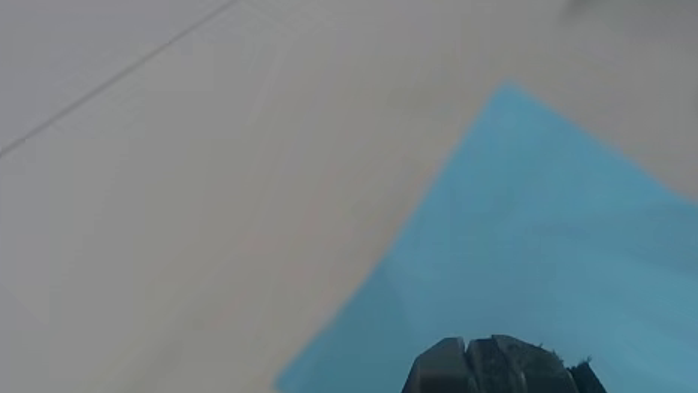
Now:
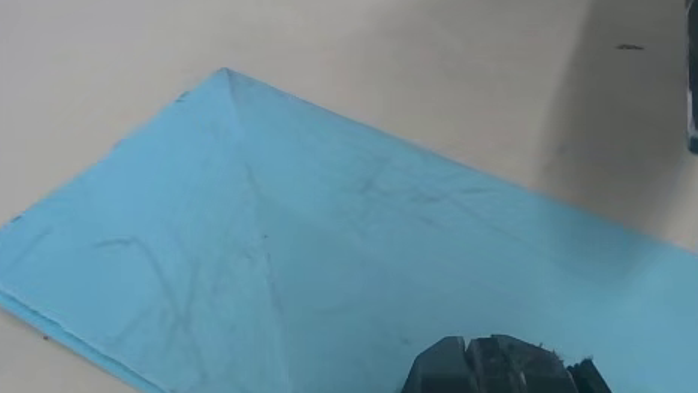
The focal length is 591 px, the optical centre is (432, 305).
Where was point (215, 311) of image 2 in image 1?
out of view
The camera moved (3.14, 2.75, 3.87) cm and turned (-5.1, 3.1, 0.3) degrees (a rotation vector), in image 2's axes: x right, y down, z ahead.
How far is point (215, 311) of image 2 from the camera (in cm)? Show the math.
Same point in image 1: out of view, so can't triangulate
Depth ≈ 9.9 cm
